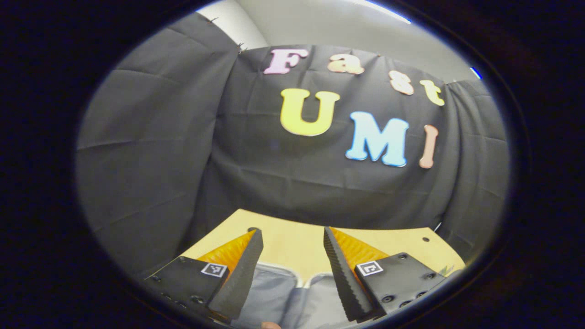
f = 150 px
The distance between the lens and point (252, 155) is 969 mm.
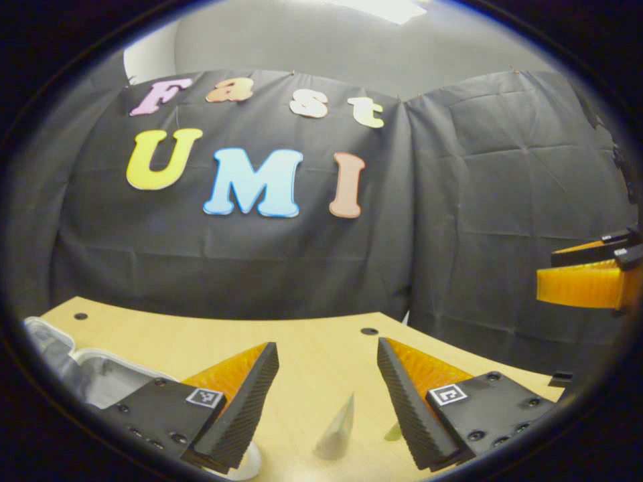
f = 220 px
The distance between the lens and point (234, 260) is 820 mm.
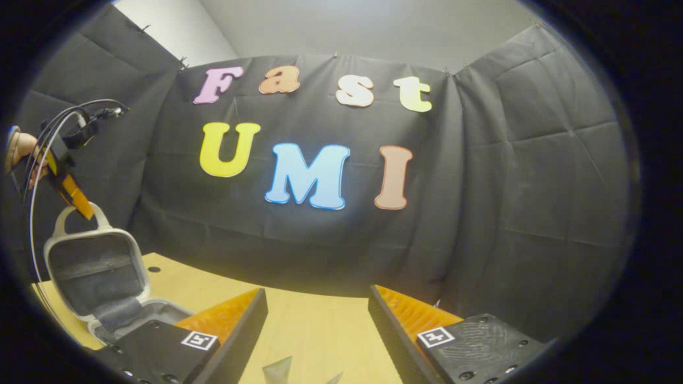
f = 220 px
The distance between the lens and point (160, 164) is 792 mm.
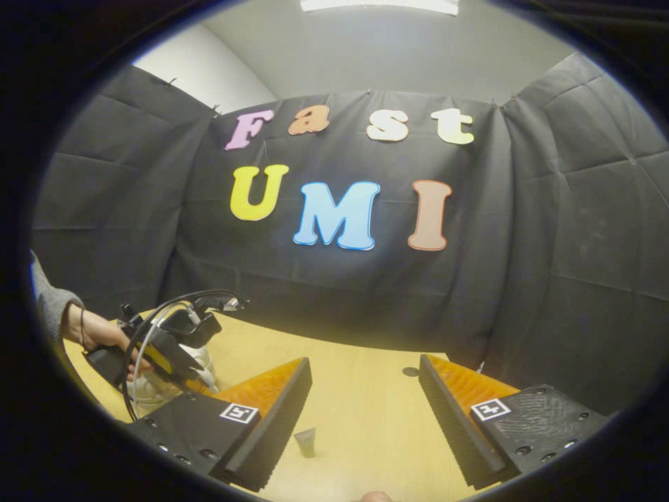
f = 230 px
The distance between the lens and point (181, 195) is 1068 mm.
